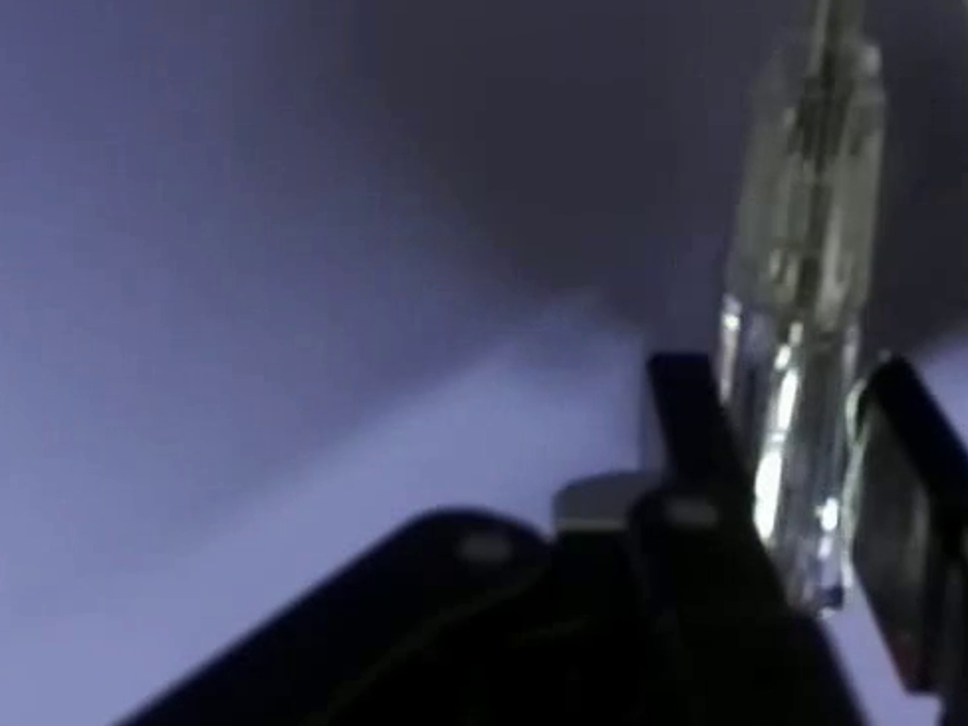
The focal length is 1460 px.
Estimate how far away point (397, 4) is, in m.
0.16
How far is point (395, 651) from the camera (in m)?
0.11
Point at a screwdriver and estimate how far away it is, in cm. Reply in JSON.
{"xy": [820, 147], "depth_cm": 15.9}
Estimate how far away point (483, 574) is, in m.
0.12
